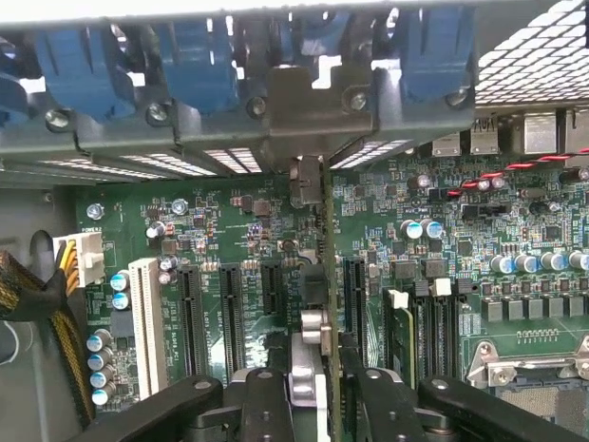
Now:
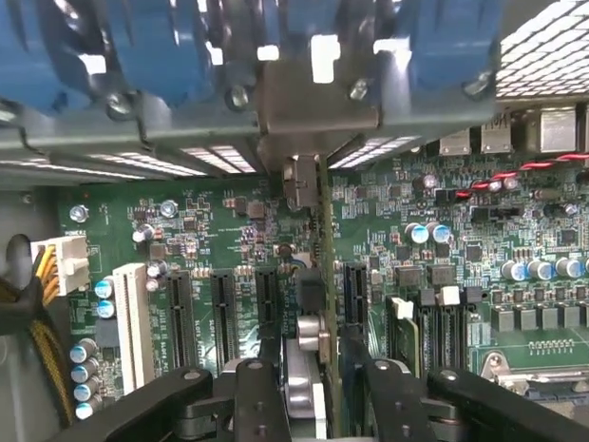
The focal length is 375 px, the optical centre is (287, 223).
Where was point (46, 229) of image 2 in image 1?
[64, 226]
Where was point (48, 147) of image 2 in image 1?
[94, 149]
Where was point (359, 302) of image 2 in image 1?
[358, 294]
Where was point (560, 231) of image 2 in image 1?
[544, 227]
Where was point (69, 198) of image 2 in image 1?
[86, 196]
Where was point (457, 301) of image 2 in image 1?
[449, 293]
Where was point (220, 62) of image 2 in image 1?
[242, 77]
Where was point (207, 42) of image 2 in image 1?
[233, 61]
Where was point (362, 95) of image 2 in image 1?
[361, 106]
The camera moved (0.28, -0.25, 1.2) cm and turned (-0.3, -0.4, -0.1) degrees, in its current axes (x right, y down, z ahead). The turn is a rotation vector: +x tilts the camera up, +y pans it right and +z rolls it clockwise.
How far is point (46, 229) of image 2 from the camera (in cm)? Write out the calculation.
Same point in image 1: (64, 226)
Lens distortion: small
Without the rotation = (64, 226) rotated by (0.3, 0.4, 0.1) degrees = (68, 224)
Disparity in x = 68 - 46 = 22 px
Pixels from centre = 68 - 287 = -219 px
Depth = (focal length * move right - pixels from centre * move ahead) / disparity = (375 * 0.28 - (-219) * 1.2) / 22 = (105 - (-262.8)) / 22 = 367.8 / 22 = 16.7 cm
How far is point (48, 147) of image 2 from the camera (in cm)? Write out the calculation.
Same point in image 1: (94, 149)
Lens distortion: small
Without the rotation = (94, 149) rotated by (0.3, 0.4, 0.1) degrees = (97, 147)
Disparity in x = 97 - 48 = 49 px
Pixels from centre = 97 - 287 = -190 px
Depth = (focal length * move right - pixels from centre * move ahead) / disparity = (375 * 0.28 - (-190) * 1.2) / 49 = (105 - (-228)) / 49 = 333 / 49 = 6.8 cm
